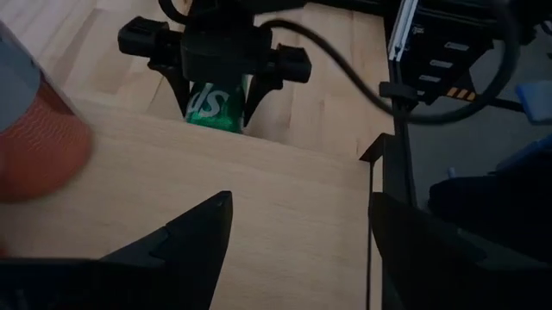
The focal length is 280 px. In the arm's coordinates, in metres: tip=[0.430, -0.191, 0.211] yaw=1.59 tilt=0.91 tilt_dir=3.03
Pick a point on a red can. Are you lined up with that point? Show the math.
Red can: pixel (35, 129)
Going straight down, the gripper lands at: (278, 244)
Error right in the picture ≈ -0.119 m
Error up in the picture ≈ 0.035 m
Picture right, in the arm's axes = (cos(yaw), sin(yaw)) = (cos(1.59), sin(1.59)) = (-0.019, 1.000)
Picture up, in the arm's axes = (-sin(yaw), cos(yaw)) = (-1.000, -0.019)
Move = error right × picture right + error up × picture up = -0.119 × (-0.019, 1.000) + 0.035 × (-1.000, -0.019) = (-0.033, -0.120) m
New position = tip + move = (0.430, -0.191) + (-0.033, -0.120) = (0.397, -0.311) m
Distance to move = √((-0.033)² + (-0.120)²) = 0.124 m
Lined up (within 0.02 m)? 0.124 ≥ 0.02, so no
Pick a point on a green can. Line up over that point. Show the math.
Green can: pixel (211, 103)
Going straight down, the gripper lands at: (278, 244)
Error right in the picture ≈ -0.058 m
Error up in the picture ≈ 0.154 m
Picture right, in the arm's axes = (cos(yaw), sin(yaw)) = (cos(1.59), sin(1.59)) = (-0.019, 1.000)
Picture up, in the arm's axes = (-sin(yaw), cos(yaw)) = (-1.000, -0.019)
Move = error right × picture right + error up × picture up = -0.058 × (-0.019, 1.000) + 0.154 × (-1.000, -0.019) = (-0.153, -0.061) m
New position = tip + move = (0.430, -0.191) + (-0.153, -0.061) = (0.277, -0.252) m
Distance to move = √((-0.153)² + (-0.061)²) = 0.165 m
Lined up already (within 0.02 m)? 0.165 ≥ 0.02, so no
